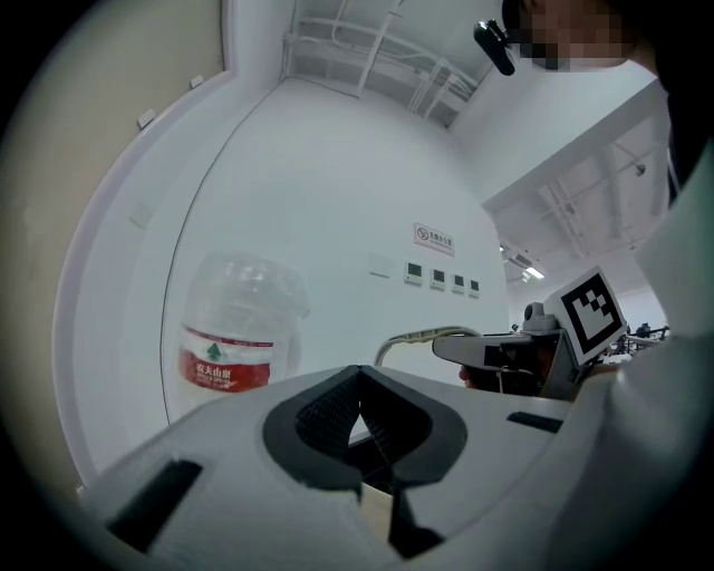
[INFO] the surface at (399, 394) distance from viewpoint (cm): 7
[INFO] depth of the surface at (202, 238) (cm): 47
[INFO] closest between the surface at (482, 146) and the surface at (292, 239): surface at (292, 239)
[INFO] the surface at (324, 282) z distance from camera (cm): 58
